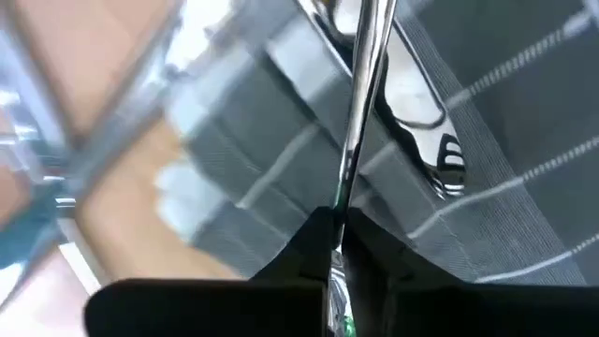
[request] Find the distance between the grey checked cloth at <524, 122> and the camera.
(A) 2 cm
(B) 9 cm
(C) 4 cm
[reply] B
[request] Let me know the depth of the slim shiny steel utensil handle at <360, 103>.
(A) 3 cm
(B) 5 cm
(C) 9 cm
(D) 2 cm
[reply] C
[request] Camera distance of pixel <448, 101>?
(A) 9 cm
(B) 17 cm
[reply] A
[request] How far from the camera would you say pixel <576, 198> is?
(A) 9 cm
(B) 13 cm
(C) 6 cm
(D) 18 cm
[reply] A
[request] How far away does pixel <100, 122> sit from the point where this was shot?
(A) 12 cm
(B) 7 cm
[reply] A
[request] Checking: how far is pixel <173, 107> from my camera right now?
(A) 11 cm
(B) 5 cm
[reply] A
